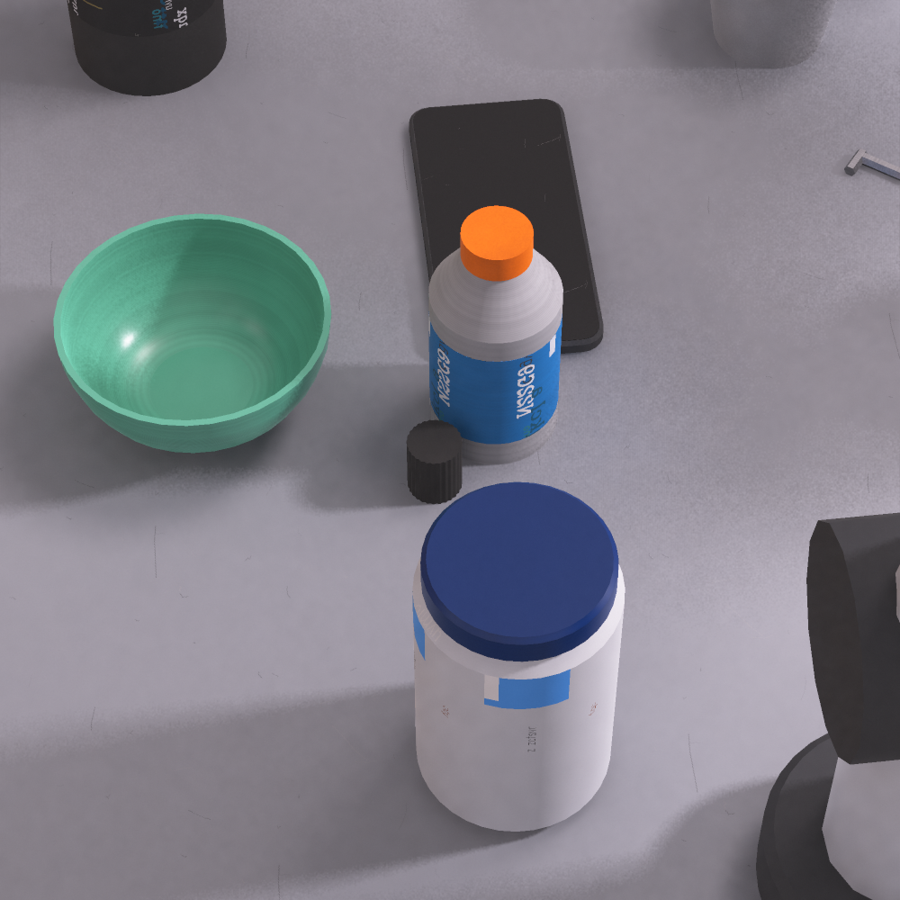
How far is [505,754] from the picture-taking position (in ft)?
3.230

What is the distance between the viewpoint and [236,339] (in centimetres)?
118.5

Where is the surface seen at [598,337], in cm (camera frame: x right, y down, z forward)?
(6.7, -5.1, 118.3)

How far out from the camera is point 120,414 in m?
1.100

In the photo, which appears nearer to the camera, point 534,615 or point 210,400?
point 534,615

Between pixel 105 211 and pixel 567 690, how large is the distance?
405 millimetres

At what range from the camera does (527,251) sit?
1.067 meters

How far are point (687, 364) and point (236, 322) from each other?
0.674 ft

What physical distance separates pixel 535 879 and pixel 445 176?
0.371 metres

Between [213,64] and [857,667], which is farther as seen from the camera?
[213,64]

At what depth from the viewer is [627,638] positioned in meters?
1.093

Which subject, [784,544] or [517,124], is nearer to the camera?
[784,544]

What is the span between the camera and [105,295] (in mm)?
1167

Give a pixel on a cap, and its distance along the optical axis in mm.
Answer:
(435, 462), 1113 mm

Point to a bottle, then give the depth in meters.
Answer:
(496,339), 1.081 meters

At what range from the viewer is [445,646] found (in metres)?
0.948

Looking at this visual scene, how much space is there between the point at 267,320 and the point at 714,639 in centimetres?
25.2

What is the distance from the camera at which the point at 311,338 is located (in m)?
1.155

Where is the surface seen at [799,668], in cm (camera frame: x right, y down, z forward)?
(14.5, 9.1, 108.4)
